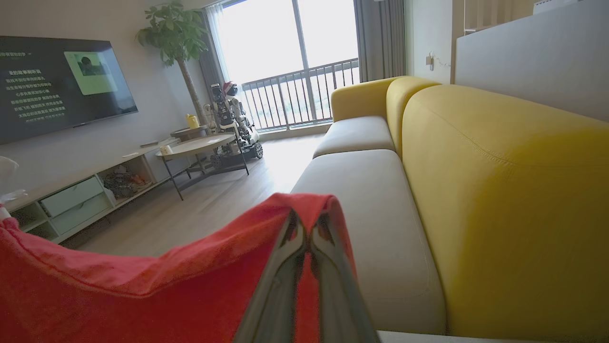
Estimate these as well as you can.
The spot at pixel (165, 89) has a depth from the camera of 9.9 feet.
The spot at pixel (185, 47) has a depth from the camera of 9.5 feet.
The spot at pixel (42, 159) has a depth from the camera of 5.9 feet.
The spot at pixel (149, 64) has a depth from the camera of 9.2 feet.
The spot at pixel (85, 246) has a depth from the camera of 6.0 feet.
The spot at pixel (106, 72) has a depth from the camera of 7.4 feet.
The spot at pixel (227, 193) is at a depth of 7.4 feet.
